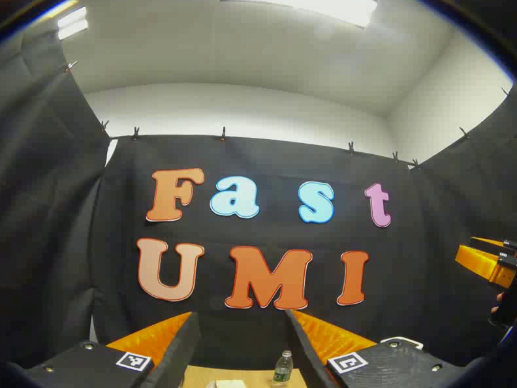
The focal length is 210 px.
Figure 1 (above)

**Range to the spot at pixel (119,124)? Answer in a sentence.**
I'd say 1.784 metres.

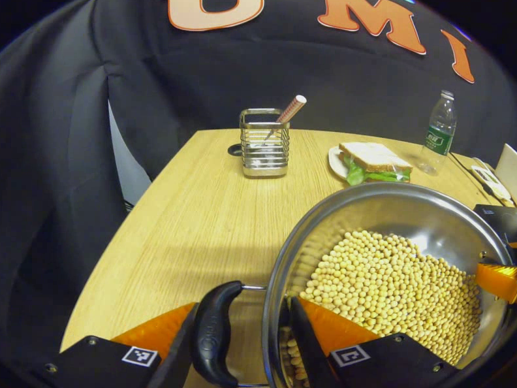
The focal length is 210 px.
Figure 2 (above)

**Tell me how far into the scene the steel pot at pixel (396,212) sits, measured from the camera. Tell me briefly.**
About 0.181 metres from the camera.

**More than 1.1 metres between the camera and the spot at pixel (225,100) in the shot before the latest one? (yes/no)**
yes

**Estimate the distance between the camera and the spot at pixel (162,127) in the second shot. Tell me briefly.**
Estimated at 0.557 metres.

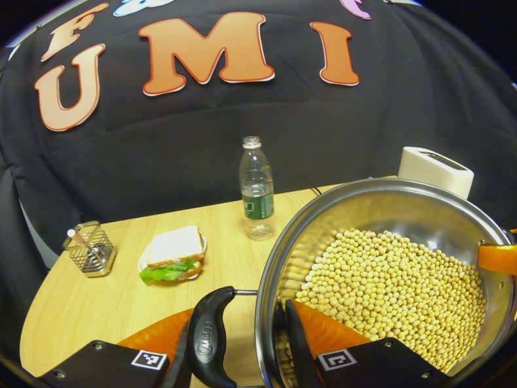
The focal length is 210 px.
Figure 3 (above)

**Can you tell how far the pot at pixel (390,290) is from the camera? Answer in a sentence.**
I'd estimate 0.148 metres.

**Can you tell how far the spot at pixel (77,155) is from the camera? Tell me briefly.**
Roughly 0.448 metres from the viewpoint.

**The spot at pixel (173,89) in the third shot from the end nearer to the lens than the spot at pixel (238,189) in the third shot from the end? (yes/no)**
no

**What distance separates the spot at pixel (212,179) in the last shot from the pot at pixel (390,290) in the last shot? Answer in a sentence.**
They're about 0.537 metres apart.

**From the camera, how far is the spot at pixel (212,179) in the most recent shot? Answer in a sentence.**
Its depth is about 0.592 metres.

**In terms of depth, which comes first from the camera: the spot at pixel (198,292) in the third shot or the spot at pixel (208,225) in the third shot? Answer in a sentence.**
I'd say the spot at pixel (198,292) in the third shot.

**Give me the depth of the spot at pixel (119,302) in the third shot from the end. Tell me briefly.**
Maybe 0.615 metres.

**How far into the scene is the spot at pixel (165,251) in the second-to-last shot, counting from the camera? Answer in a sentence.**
The camera is 0.191 metres from the spot at pixel (165,251) in the second-to-last shot.

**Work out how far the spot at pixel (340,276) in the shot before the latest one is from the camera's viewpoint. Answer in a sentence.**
The camera is 0.158 metres from the spot at pixel (340,276) in the shot before the latest one.

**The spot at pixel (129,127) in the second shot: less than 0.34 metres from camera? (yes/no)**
no

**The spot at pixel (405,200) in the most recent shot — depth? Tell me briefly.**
Estimated at 0.189 metres.

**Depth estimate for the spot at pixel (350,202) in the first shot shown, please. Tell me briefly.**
Approximately 0.981 metres.

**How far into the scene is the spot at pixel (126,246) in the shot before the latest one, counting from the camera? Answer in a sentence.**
It's roughly 0.191 metres from the lens.

